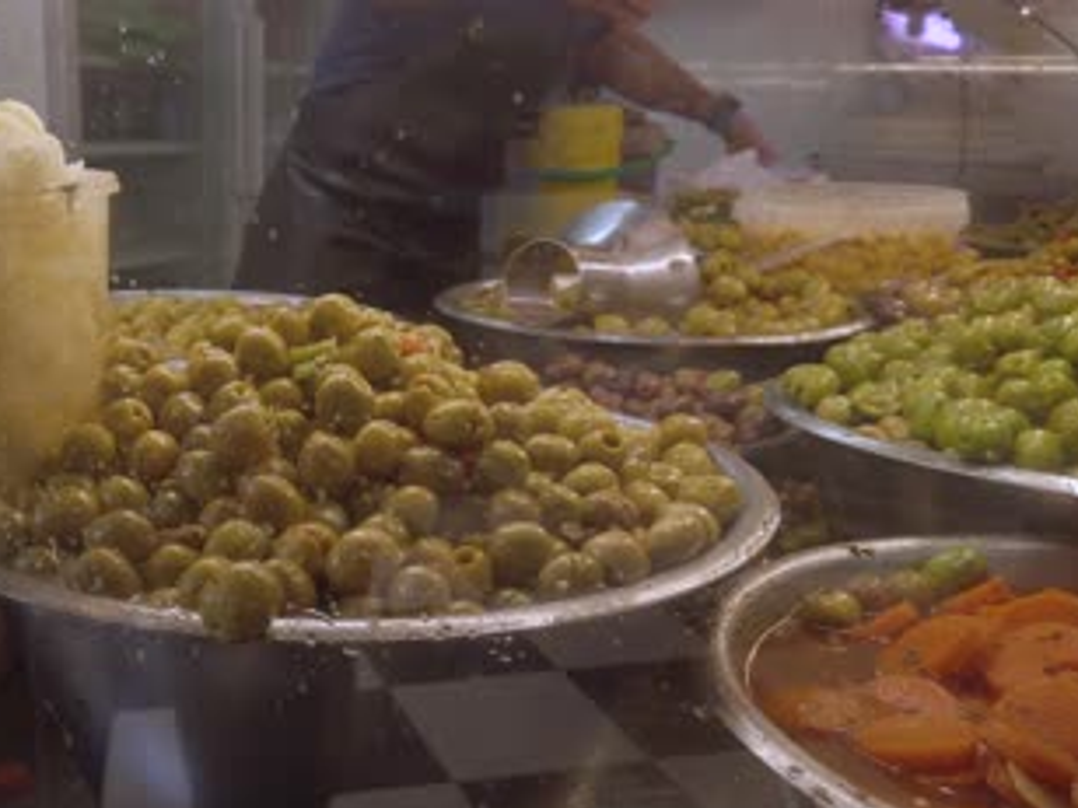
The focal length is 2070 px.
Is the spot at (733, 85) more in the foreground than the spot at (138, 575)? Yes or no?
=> no
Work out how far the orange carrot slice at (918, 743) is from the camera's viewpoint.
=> The scene depth at the orange carrot slice at (918, 743) is 0.756m.
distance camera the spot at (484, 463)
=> The depth of the spot at (484, 463) is 0.844m.
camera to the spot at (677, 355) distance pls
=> Measured from the camera, the spot at (677, 355) is 1.202m away.
